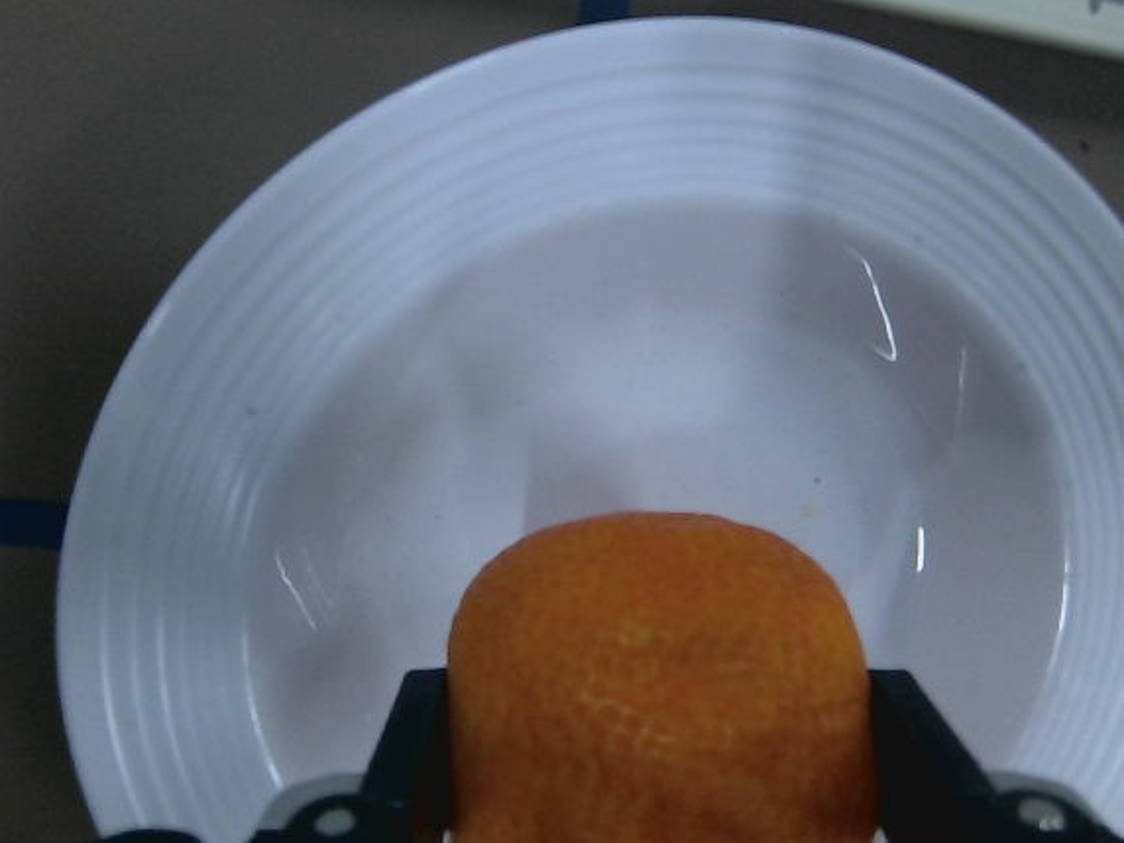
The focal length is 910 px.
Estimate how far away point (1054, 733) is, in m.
0.195
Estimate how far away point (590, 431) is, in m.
0.189
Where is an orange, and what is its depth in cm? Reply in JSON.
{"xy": [661, 676], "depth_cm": 12.7}
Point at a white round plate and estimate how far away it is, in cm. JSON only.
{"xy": [743, 270], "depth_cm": 17.2}
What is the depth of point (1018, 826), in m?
0.104
